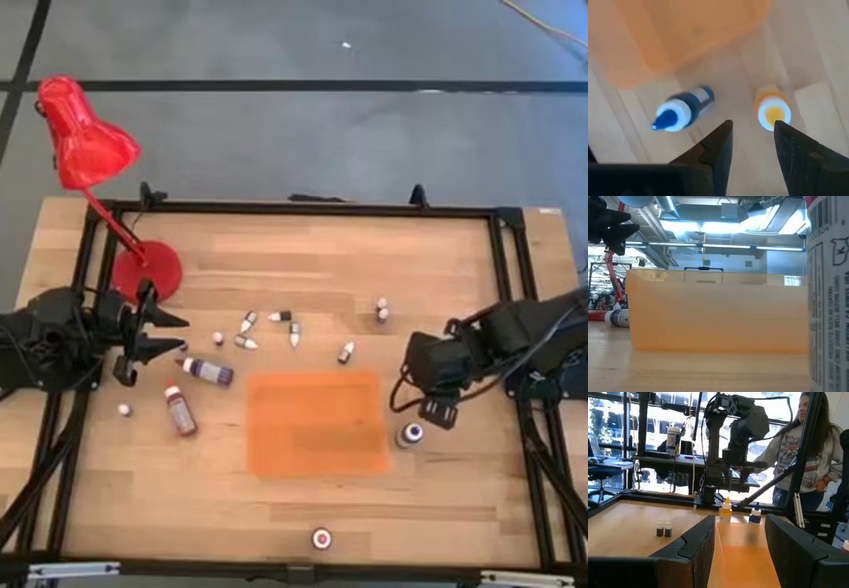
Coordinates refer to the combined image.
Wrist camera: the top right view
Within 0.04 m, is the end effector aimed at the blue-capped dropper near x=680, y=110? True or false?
false

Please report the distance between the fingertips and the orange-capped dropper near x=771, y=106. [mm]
42 mm

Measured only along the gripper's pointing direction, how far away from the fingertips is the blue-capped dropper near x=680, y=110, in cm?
4.4 cm

